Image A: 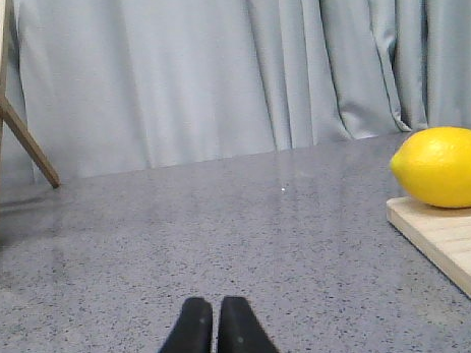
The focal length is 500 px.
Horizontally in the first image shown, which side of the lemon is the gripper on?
left

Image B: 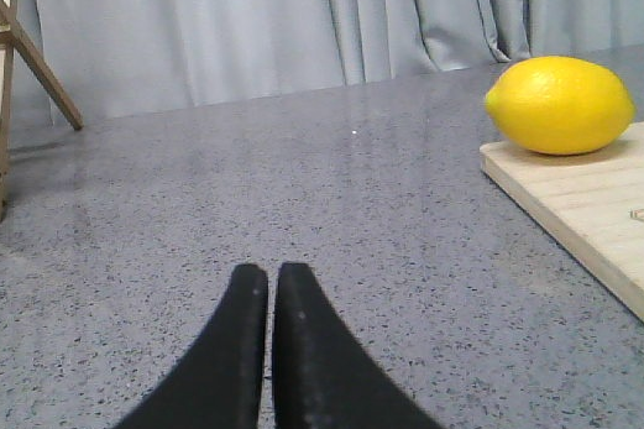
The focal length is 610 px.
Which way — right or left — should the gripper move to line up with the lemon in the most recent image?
right

